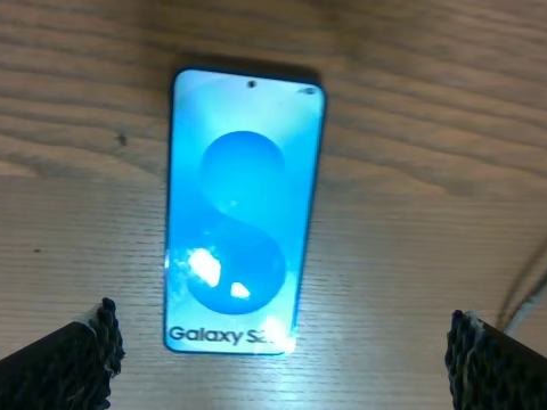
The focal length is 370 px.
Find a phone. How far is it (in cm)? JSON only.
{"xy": [245, 115], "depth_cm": 17.9}
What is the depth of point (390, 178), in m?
0.208
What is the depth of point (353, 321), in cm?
23.1
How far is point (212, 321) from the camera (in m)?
0.209
